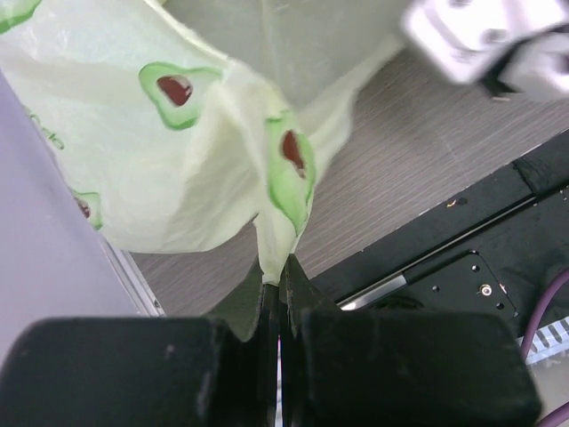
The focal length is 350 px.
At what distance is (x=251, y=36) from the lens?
346mm

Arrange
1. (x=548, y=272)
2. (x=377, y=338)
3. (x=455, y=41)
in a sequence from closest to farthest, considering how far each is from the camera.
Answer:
1. (x=377, y=338)
2. (x=455, y=41)
3. (x=548, y=272)

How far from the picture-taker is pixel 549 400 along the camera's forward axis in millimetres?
317

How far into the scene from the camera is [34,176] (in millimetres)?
463

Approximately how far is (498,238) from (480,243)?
1.5 centimetres

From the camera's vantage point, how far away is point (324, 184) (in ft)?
1.16

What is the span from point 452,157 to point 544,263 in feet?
0.41

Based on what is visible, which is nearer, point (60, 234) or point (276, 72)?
point (276, 72)

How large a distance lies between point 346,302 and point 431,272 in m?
0.09

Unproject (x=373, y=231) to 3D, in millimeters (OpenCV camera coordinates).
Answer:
(88, 16, 346)

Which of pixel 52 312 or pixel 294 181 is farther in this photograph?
pixel 52 312

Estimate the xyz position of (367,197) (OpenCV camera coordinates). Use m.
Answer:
(0.081, -0.018, 0.344)

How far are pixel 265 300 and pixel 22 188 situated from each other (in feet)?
1.58

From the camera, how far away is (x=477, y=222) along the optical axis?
335 mm

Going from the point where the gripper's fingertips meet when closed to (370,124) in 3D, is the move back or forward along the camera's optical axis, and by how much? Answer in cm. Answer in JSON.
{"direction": "forward", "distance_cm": 18.7}

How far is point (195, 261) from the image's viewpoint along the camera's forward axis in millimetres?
402

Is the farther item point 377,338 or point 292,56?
point 292,56

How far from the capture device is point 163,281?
0.42 m

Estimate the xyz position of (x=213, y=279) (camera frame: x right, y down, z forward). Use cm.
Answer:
(-8.1, 7.3, 39.7)

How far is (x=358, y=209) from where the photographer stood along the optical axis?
34.8 cm

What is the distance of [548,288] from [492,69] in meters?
0.24

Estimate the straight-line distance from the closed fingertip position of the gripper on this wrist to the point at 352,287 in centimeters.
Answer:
23.9

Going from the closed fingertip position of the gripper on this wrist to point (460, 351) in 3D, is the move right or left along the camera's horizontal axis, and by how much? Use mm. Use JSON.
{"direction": "right", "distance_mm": 20}

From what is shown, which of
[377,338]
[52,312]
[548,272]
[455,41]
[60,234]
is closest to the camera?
[377,338]

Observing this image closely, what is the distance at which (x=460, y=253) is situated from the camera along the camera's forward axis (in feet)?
1.08

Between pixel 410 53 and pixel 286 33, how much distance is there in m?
0.12

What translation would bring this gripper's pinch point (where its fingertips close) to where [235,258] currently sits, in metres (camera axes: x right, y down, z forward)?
(-0.052, 0.029, 0.238)
